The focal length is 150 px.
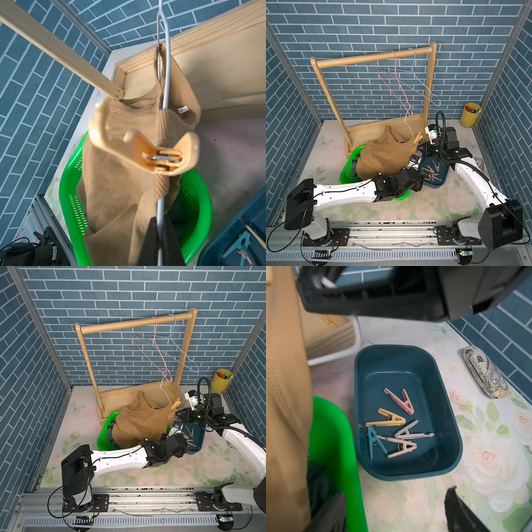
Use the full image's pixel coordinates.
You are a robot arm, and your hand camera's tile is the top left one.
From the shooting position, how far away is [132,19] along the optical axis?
562mm

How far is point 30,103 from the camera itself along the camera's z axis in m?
0.679

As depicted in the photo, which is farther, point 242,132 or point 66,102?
point 66,102

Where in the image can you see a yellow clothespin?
(149, 152)

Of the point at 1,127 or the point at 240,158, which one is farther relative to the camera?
the point at 1,127

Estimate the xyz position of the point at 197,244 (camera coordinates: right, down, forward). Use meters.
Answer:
(0.082, 0.131, 0.175)

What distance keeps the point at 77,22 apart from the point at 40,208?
75.7cm

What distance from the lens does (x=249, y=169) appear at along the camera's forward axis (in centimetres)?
23.5

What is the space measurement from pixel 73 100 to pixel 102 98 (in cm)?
17.9

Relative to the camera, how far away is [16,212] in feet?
2.362

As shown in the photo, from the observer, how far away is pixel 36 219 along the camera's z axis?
0.677 m

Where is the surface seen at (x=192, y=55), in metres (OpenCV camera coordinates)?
(0.175, -0.208, 0.412)

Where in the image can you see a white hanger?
(160,205)

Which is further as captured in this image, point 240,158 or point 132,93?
point 132,93

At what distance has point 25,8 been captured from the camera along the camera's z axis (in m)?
0.616

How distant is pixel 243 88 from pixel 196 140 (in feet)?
1.025

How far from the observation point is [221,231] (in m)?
0.186

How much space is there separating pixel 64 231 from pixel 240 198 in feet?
1.794

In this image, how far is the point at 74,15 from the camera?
27.14 inches
